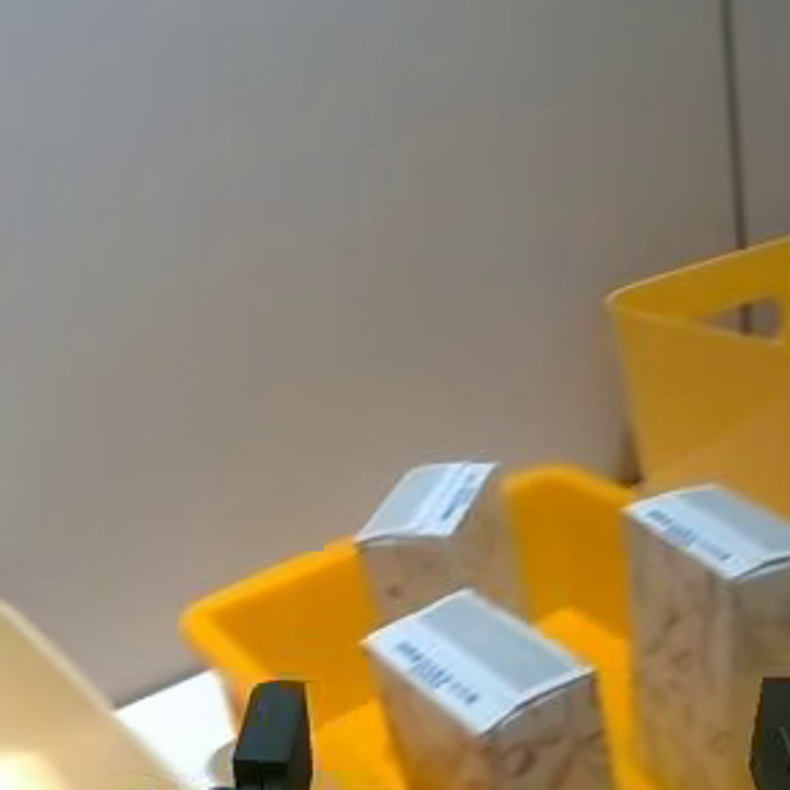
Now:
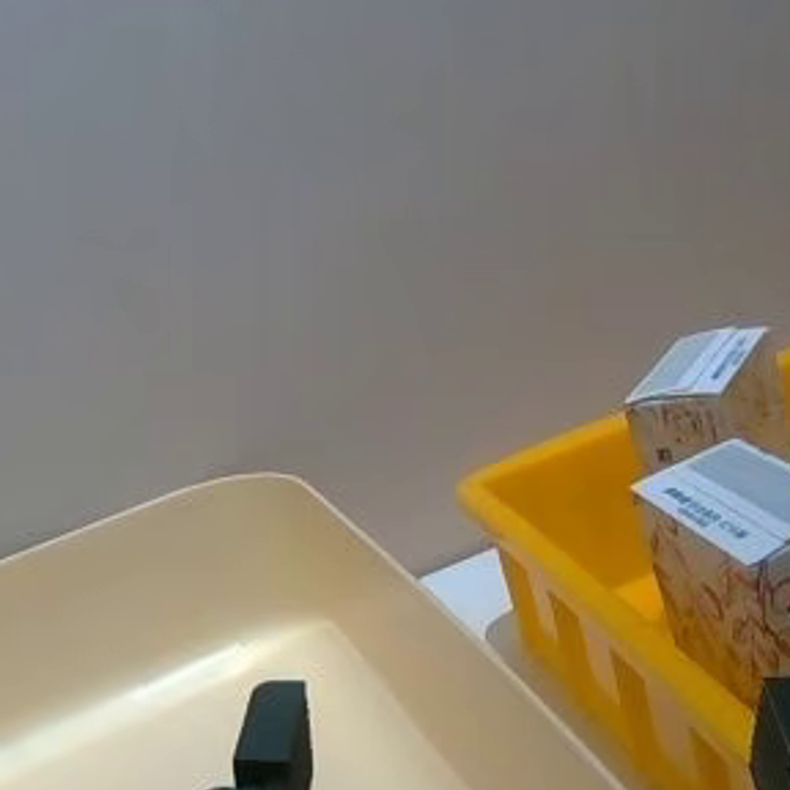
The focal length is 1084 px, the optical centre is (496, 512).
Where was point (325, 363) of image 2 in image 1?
[36, 478]
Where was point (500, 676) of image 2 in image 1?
out of view
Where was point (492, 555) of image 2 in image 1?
[215, 674]
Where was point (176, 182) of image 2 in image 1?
out of view
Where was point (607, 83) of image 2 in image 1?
[341, 208]
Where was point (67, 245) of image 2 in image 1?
out of view
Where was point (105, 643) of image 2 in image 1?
out of view
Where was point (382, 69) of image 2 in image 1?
[108, 180]
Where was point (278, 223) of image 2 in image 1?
out of view
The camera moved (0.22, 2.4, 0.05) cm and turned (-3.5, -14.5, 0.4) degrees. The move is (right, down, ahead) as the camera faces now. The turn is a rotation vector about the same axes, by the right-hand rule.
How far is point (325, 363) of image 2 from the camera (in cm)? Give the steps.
In image 1: (36, 478)
Lens distortion: small
Corrected for the turn = (36, 478) rotated by (3.5, 14.5, -0.4) degrees = (333, 418)
Parallax in y = 418 - 363 = 55 px
Pixels from centre = 418 - 512 = -94 px
Depth = (focal length * move down - pixels from centre * move ahead) / parallax = (1084 * 2.4 - (-94) * 0.05) / 55 = (2601.6 - (-4.7)) / 55 = 2606.3 / 55 = 47.4 cm
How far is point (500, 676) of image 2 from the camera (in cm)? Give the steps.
In image 1: out of view, so can't triangulate
Depth ≈ 27.6 cm
